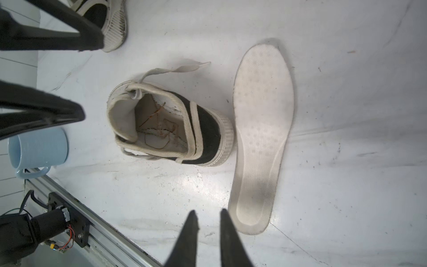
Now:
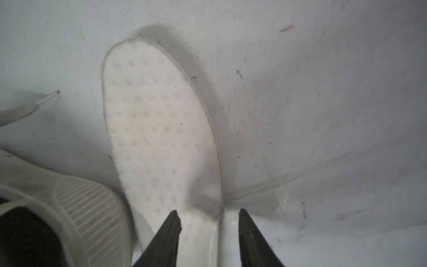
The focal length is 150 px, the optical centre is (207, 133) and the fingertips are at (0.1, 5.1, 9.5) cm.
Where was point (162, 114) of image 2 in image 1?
[266, 82]
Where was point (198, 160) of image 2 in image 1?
[280, 108]
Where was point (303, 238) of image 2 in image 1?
[335, 164]
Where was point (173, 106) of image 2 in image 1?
[274, 78]
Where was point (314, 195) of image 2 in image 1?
[347, 140]
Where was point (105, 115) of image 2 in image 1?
[236, 76]
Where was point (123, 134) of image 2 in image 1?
[241, 88]
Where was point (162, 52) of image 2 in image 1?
[279, 52]
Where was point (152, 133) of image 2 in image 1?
[257, 91]
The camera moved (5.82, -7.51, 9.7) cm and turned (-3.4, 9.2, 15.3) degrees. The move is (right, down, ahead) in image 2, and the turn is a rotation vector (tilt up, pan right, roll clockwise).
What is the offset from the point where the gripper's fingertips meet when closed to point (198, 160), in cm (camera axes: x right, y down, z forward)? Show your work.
Same point in image 1: (280, 108)
Lens distortion: small
Corrected for the turn = (280, 108) rotated by (3.4, -9.2, -15.3) degrees = (244, 86)
Disparity in y = 86 - 160 = -74 px
Pixels from centre = 86 - 133 = -47 px
Depth = (focal length · move down - pixels from centre · move ahead) / disparity = (150 · (-7.51) - (-47) · 9.7) / (-74) = (-1126.5 - (-455.9)) / (-74) = -670.6 / (-74) = 9.1 cm
Right of the camera = (x - centre x) · depth / focal length = (198 - 207) · 9.1 / 150 = -0.5 cm
Down from the camera = (y - centre y) · depth / focal length = (160 - 133) · 9.1 / 150 = 1.6 cm
Offset = (right, down, depth) - fingertips = (-0.5, 1.6, 9.1) - (0.1, 5.1, 9.5) = (-0.6, -3.5, -0.4) cm
Is that point where the fingertips would close? no
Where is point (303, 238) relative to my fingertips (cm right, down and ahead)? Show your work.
Same point in image 1: (335, 164)
Lens distortion: small
Corrected for the turn = (335, 164) rotated by (3.4, -9.2, -15.3) degrees = (300, 124)
Disparity in y = 124 - 238 = -114 px
Pixels from centre = 124 - 133 = -9 px
Depth = (focal length · move down - pixels from centre · move ahead) / disparity = (150 · (-7.51) - (-9) · 9.7) / (-114) = (-1126.5 - (-87.3)) / (-114) = -1039.2 / (-114) = 9.1 cm
Right of the camera ≈ 5.9 cm
Down from the camera ≈ 6.0 cm
Offset = (right, down, depth) - fingertips = (5.9, 6.0, 9.1) - (0.1, 5.1, 9.5) = (5.8, 0.9, -0.4) cm
Is that point where the fingertips would close? no
